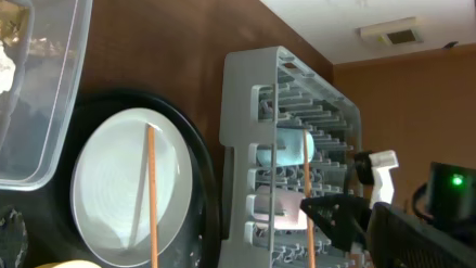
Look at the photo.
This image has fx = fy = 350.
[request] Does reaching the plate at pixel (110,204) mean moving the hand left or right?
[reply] Confirmed: left.
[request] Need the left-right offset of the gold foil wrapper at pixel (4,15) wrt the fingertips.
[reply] Probably 175 mm left.
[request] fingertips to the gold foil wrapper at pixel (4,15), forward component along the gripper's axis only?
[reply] 244 mm.
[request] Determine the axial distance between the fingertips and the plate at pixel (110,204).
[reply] 247 mm or so.
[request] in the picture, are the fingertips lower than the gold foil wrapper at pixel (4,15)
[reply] Yes.
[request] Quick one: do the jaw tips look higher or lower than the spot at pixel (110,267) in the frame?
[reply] In the frame, the jaw tips appear higher than the spot at pixel (110,267).
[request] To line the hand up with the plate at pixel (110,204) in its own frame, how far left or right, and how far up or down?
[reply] Move the gripper 105 mm left and 223 mm down.
